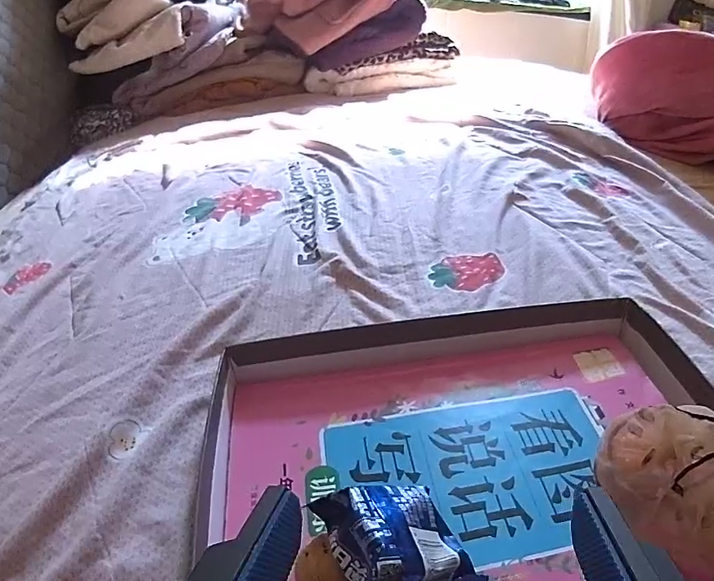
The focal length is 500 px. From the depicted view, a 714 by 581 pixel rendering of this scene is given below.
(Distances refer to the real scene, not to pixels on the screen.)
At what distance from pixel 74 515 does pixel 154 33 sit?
3.683 feet

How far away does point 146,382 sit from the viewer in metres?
0.345

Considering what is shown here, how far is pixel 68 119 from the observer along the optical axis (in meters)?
1.082

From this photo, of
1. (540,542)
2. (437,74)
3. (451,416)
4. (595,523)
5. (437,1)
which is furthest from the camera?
(437,1)

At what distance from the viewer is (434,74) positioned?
1.176 m

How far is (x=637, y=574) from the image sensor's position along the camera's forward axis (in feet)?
0.227

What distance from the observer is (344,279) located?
1.457 feet

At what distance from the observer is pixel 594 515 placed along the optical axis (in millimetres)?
92

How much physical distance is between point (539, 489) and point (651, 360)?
145 mm

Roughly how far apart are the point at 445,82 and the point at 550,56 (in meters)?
1.913

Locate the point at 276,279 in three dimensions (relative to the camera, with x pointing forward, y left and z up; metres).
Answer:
(0.452, 0.072, 0.011)

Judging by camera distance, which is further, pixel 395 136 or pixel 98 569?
pixel 395 136

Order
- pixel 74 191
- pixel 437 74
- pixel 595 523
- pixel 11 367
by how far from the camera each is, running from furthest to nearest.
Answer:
pixel 437 74, pixel 74 191, pixel 11 367, pixel 595 523

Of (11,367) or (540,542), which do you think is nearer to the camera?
(540,542)

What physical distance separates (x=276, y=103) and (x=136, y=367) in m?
0.875

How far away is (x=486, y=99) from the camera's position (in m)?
0.993

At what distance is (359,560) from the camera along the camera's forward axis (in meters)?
0.187

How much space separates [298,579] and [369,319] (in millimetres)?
230

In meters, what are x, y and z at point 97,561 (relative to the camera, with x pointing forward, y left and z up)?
(0.228, 0.154, -0.142)

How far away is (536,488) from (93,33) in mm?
1324

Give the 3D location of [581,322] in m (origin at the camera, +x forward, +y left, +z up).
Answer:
(0.352, -0.168, -0.022)

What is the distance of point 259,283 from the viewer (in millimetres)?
443
